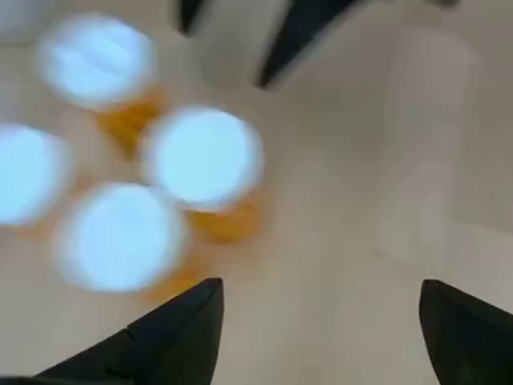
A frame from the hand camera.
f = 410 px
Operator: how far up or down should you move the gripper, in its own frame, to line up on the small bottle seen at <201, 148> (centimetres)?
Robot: up by 2.9
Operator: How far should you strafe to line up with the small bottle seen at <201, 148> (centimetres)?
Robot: left by 4.5
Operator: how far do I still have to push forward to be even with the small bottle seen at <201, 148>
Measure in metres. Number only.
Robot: 0.080
